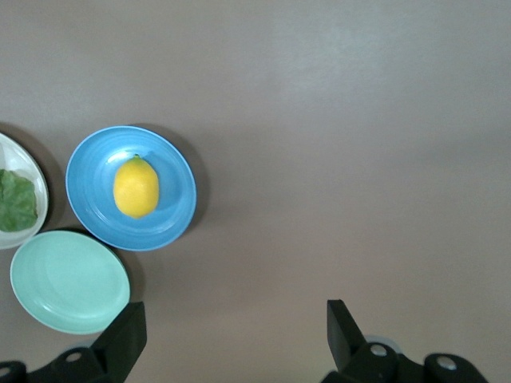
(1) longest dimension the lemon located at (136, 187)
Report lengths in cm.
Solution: 9.1 centimeters
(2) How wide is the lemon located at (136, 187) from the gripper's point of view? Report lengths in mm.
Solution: 60 millimeters
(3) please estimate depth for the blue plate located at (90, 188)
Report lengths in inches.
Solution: 18.7 inches
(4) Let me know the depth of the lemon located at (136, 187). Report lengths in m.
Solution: 0.426 meters
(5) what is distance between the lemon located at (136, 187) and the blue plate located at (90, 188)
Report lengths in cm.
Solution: 10.4 centimeters
